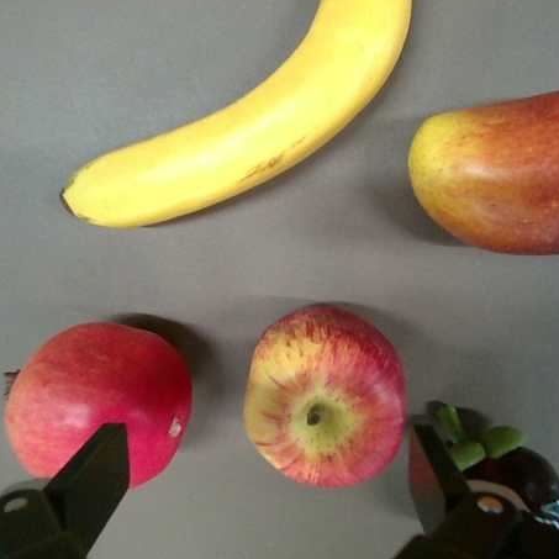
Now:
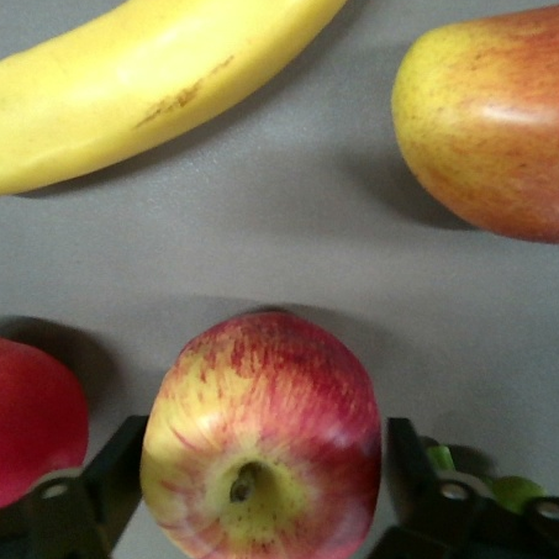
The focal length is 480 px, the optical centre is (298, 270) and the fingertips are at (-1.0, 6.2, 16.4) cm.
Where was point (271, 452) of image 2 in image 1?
[334, 392]
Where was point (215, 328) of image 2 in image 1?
[286, 318]
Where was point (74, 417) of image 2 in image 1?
[185, 382]
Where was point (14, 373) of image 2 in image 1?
[150, 349]
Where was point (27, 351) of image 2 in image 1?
[152, 335]
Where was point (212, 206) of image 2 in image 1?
[280, 231]
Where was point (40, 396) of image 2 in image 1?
[167, 365]
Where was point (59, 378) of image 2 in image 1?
[175, 354]
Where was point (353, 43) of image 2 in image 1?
[381, 117]
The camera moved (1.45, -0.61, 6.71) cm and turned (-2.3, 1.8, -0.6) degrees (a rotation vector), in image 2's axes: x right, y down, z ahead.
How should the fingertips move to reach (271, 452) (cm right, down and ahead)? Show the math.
Same point in image 1: (334, 392)
Lens distortion: small
With the camera's turn undone = (334, 392) rotated by (2.3, -1.8, 0.6) degrees = (317, 372)
Disparity in y = 372 − 452 = -80 px
Pixels from centre = 372 − 270 = 102 px
Depth = (focal length × move down − pixels from centre × move ahead) / disparity = (480 × (-0.61) − 102 × 6.71) / (-80) = (-292.8 − 684.42) / (-80) = -977.22 / (-80) = 12.2 cm
Right of the camera = (x − centre x) × depth / focal length = (271 − 298) × 12.2 / 480 = -0.7 cm
Down from the camera = (y − centre y) × depth / focal length = (452 − 270) × 12.2 / 480 = 4.6 cm
Offset = (right, down, depth) − fingertips = (-0.7, 4.6, 12.2) − (-1.0, 6.2, 16.4) = (0.3, -1.6, -4.2) cm
Would closing now pinch that exact spot? no
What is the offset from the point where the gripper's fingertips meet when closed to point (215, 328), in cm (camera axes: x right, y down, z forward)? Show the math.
Same point in image 1: (286, 318)
Lens distortion: small
With the camera's turn undone = (286, 318) rotated by (2.3, -1.8, 0.6) degrees = (271, 298)
Disparity in x = 271 − 215 = 56 px
Pixels from centre = 271 − 298 = -27 px
Depth = (focal length × move right − pixels from centre × move ahead) / disparity = (480 × 1.45 − (-27) × 6.71) / 56 = (696 − (-181.17)) / 56 = 877.17 / 56 = 15.7 cm
Right of the camera = (x − centre x) × depth / focal length = (215 − 298) × 15.7 / 480 = -2.7 cm
Down from the camera = (y − centre y) × depth / focal length = (328 − 270) × 15.7 / 480 = 1.9 cm
Offset = (right, down, depth) − fingertips = (-2.7, 1.9, 15.7) − (-1.0, 6.2, 16.4) = (-1.7, -4.3, -0.7) cm
Would closing now pinch that exact spot? no
